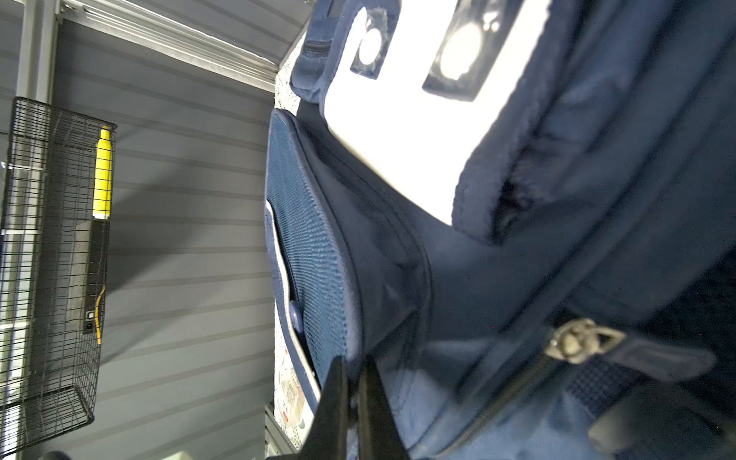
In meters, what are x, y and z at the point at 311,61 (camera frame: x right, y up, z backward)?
(-0.032, 0.108, -0.183)

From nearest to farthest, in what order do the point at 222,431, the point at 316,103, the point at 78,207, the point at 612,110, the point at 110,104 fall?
the point at 612,110 → the point at 316,103 → the point at 78,207 → the point at 110,104 → the point at 222,431

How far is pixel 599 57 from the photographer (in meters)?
0.064

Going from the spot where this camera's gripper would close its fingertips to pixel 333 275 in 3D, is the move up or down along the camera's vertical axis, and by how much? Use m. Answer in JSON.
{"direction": "up", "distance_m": 0.032}

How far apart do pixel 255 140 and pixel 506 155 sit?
0.626 meters

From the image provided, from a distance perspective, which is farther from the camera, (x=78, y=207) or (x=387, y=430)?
(x=78, y=207)

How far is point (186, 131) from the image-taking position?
0.525 meters

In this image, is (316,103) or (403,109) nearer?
(403,109)

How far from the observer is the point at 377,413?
2.67 inches

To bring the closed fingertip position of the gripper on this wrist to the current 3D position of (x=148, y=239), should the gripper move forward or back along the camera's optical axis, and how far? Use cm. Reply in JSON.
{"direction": "forward", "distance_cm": 37.7}

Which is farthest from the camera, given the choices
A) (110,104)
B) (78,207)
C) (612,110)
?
(110,104)

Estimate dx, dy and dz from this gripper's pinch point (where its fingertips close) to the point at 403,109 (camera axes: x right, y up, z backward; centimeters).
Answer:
(2.1, 9.5, -1.4)

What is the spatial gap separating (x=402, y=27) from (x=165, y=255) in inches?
21.54

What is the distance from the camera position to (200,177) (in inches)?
20.94

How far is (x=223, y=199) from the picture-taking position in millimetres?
554

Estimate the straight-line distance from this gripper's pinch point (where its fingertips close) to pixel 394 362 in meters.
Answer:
0.023

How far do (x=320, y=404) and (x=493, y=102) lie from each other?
95 millimetres

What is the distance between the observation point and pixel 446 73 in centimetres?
9.1

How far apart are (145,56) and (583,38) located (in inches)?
26.92

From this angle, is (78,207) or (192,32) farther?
(192,32)

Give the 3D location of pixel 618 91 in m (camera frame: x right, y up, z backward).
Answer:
(0.064, 0.030, -0.062)

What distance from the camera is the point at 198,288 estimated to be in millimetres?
513

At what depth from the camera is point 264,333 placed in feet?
1.913

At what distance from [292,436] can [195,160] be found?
0.529m

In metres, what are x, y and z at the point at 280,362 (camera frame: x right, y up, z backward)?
(-0.150, -0.260, -0.517)

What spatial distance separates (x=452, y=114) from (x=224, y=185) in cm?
56.6

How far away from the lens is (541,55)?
0.066 metres
